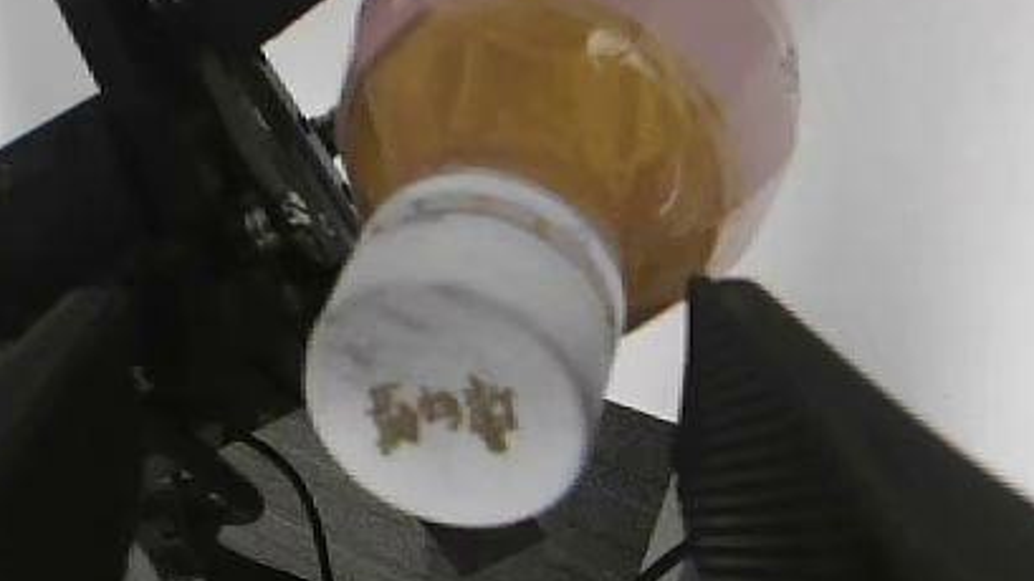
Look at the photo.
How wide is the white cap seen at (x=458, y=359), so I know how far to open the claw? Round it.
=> Around 3 cm across.
